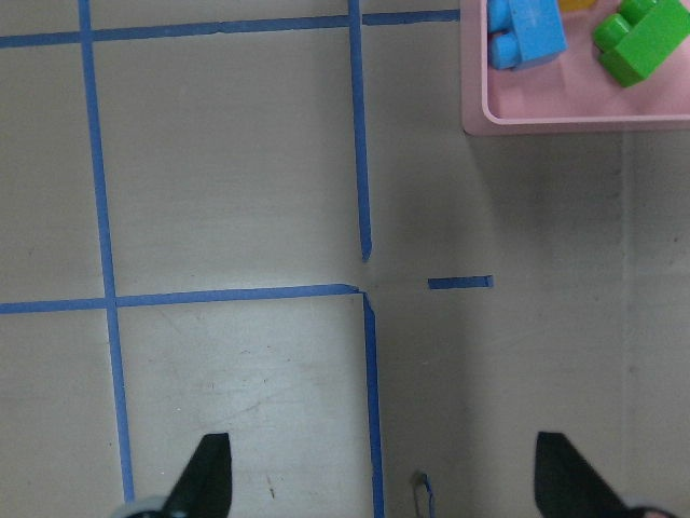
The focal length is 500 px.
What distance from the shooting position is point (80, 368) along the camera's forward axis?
1.544 ft

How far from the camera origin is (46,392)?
0.47 metres

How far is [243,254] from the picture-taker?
46.1cm

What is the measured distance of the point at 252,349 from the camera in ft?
1.54

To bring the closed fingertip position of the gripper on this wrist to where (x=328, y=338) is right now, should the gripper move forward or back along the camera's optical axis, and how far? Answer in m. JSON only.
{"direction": "forward", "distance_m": 0.307}

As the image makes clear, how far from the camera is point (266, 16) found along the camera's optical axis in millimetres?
445

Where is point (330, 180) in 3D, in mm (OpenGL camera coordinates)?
(-16, 73, -456)

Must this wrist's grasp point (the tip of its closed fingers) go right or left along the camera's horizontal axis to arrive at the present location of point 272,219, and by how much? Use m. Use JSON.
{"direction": "left", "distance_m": 0.082}

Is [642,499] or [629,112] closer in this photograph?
[629,112]

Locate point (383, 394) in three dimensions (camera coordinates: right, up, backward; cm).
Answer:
(3.3, -12.6, -47.2)

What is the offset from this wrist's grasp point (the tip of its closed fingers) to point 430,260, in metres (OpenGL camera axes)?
(0.064, 0.058, -0.301)

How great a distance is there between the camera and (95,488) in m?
0.48

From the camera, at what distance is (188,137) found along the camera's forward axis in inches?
17.83

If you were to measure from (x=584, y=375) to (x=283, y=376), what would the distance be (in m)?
0.28

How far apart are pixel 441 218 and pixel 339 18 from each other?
200 mm

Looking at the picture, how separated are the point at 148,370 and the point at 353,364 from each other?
0.19 m

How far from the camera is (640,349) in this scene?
468mm

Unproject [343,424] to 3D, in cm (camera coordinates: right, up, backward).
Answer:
(-0.4, -15.5, -47.4)

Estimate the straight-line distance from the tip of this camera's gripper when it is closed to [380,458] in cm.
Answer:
34.3

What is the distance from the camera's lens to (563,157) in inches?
17.86

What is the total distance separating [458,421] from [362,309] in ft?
0.46

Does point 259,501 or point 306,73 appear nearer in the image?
point 306,73

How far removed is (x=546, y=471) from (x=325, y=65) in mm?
395

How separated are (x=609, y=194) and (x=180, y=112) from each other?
1.302 feet

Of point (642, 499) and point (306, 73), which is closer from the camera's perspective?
point (306, 73)
